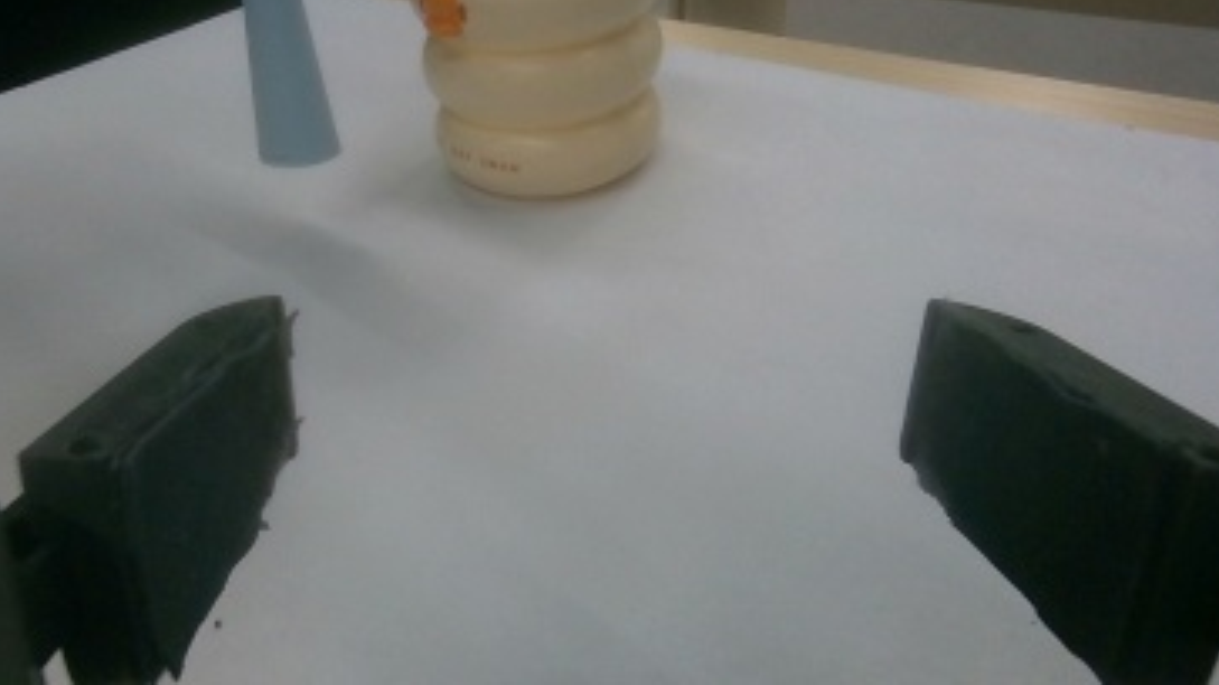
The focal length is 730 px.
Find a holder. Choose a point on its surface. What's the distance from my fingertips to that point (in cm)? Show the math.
Where the fingertips would meet: at (587, 324), depth ~ 11.2 cm
Holder: at (542, 45), depth ~ 27.5 cm
Ahead = object depth - fingertip depth = 27.5 - 11.2 = 16.3 cm
Right of the fingertips ~ -0.4 cm
Down from the fingertips ~ -9.6 cm
Distance = sqrt(ahead**2 + right**2 + down**2) = sqrt(16.3**2 + (-0.4)**2 + (-9.6)**2) = 18.9 cm
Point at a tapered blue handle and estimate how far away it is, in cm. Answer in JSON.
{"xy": [280, 38], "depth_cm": 24.9}
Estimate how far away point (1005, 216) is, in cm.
28.3
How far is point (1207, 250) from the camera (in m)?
0.258
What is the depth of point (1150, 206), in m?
0.281
